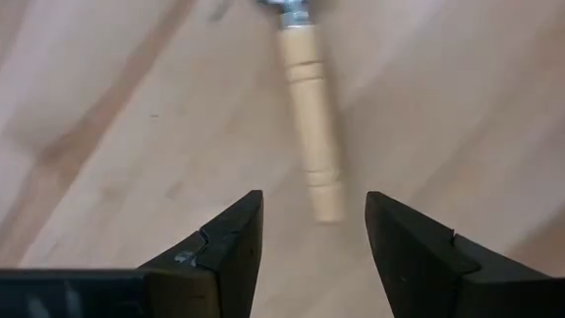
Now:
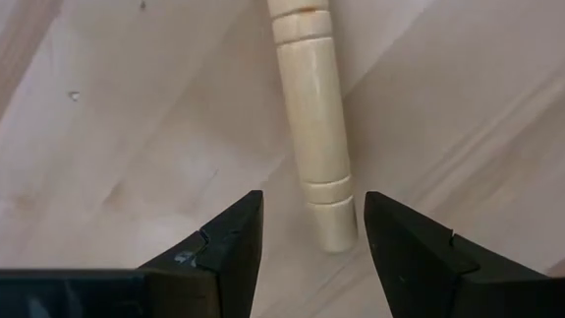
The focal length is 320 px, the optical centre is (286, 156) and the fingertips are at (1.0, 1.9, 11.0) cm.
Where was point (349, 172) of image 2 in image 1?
[338, 167]
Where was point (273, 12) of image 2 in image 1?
[285, 63]
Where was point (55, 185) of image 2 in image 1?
[134, 181]
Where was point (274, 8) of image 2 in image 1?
[286, 62]
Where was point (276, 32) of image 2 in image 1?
[288, 76]
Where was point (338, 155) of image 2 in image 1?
[330, 152]
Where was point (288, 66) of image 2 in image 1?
[295, 96]
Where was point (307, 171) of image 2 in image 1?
[310, 164]
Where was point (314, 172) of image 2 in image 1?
[311, 165]
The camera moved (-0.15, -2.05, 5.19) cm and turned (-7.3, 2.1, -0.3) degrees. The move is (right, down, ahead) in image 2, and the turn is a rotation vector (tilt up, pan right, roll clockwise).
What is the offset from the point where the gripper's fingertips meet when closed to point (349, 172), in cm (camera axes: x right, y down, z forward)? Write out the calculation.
Same point in image 1: (338, 167)
Lens distortion: small
Corrected for the turn = (338, 167) rotated by (7.3, -2.1, 0.3) degrees = (326, 126)
Shift in y = 126 - 172 = -46 px
Pixels from centre = 126 - 156 = -30 px
Depth = (focal length · move down - pixels from centre · move ahead) / shift = (320 · (-2.05) - (-30) · 5.19) / (-46) = (-656 - (-155.7)) / (-46) = -500.3 / (-46) = 10.9 cm
Right of the camera = (x - centre x) · depth / focal length = (349 - 286) · 10.9 / 320 = 2.1 cm
Down from the camera = (y - centre y) · depth / focal length = (172 - 156) · 10.9 / 320 = 0.5 cm
From the fingertips = (right, down, depth) - fingertips = (2.1, 0.5, 10.9) - (1.0, 1.9, 11.0) = (1.1, -1.4, -0.1) cm
Between the fingers? maybe
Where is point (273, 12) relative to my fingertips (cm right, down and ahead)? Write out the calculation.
Same point in image 1: (285, 63)
Lens distortion: small
Corrected for the turn = (285, 63) rotated by (7.3, -2.1, 0.3) degrees = (274, 17)
Shift in y = 17 - 12 = 5 px, too small to triangulate
Depth ≈ 9.1 cm
Right of the camera = (x - centre x) · depth / focal length = (273 - 286) · 9.1 / 320 = -0.4 cm
Down from the camera = (y - centre y) · depth / focal length = (12 - 156) · 9.1 / 320 = -4.1 cm
From the fingertips = (right, down, depth) - fingertips = (-0.4, -4.1, 9.1) - (1.0, 1.9, 11.0) = (-1.4, -6.0, -1.9) cm
Between the fingers? no
